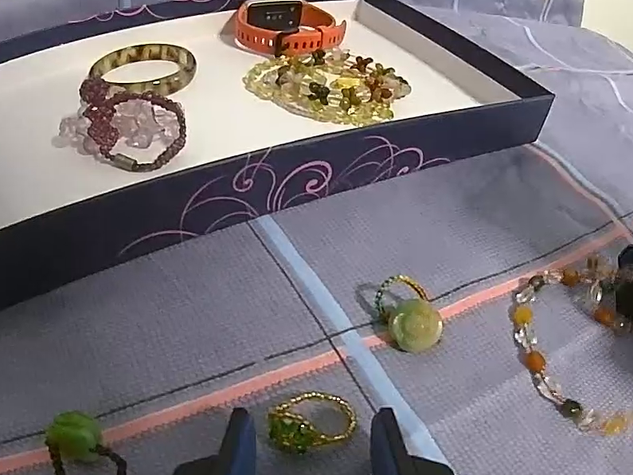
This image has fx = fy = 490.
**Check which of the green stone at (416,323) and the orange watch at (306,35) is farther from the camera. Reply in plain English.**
Depth comparison of the green stone at (416,323) and the orange watch at (306,35): the farther is the orange watch.

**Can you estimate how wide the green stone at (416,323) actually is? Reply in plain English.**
The physical width of the green stone at (416,323) comes out to 1.7 cm.

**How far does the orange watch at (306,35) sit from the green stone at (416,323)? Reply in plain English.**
The vector from the green stone at (416,323) to the orange watch at (306,35) has a length of 20.7 cm.

